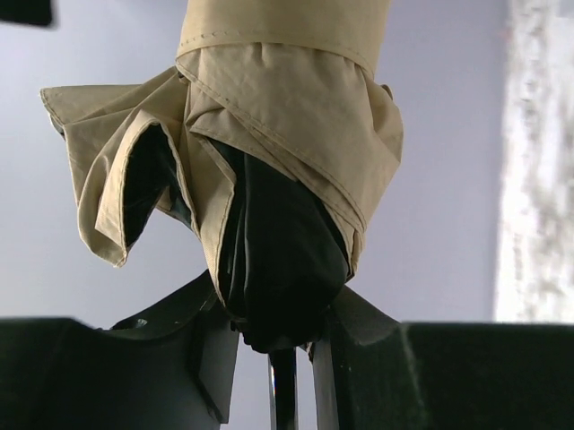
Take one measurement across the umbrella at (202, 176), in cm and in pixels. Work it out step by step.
Physical size ~ 9.6 cm
Endpoints: (72, 176), (392, 176)
Apparent size = 392 - 72 = 320 px
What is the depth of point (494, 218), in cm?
61.1
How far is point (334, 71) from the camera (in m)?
0.087
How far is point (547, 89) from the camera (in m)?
0.471
